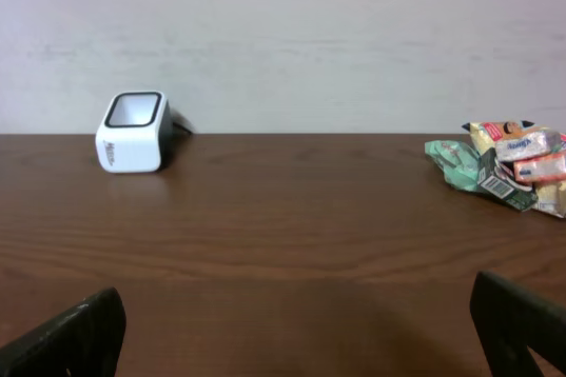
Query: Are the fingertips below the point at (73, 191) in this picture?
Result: Yes.
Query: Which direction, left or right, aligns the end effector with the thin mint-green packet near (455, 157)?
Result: Easy: right.
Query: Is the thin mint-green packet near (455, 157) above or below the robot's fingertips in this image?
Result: In the image, the thin mint-green packet near (455, 157) is above the robot's fingertips.
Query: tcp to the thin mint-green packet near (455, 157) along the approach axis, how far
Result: It's 36.9 cm.
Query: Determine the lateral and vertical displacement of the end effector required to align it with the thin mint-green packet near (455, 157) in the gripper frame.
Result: Move the gripper 22.6 cm to the right and 8.6 cm down.
